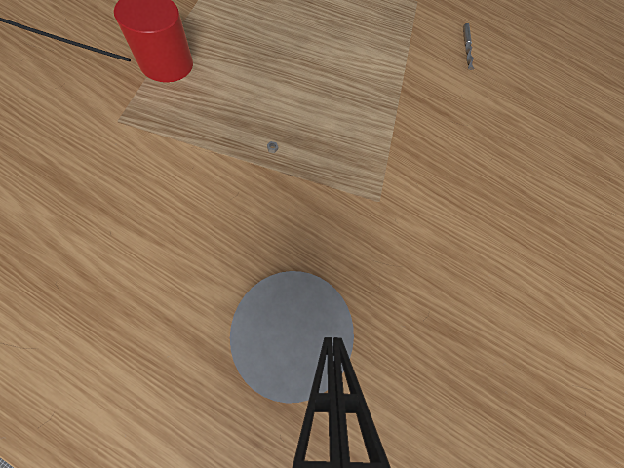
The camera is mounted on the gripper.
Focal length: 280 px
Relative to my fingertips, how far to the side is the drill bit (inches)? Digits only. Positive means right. 7.7
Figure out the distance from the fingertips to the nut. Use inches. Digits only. 8.0
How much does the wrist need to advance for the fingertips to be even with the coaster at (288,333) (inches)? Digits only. 2.5
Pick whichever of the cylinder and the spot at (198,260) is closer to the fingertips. spot at (198,260)
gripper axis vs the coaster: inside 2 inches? No
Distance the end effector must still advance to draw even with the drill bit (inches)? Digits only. 14.9
